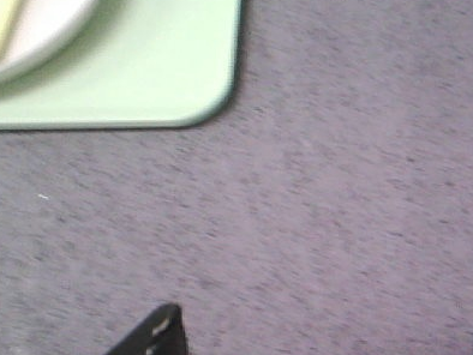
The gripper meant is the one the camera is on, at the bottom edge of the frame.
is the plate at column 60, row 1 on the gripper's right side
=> No
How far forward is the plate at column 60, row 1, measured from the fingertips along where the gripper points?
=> Still 34.6 cm.
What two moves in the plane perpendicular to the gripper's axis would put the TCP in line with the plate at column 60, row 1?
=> Move 19.6 cm left and 4.0 cm up.
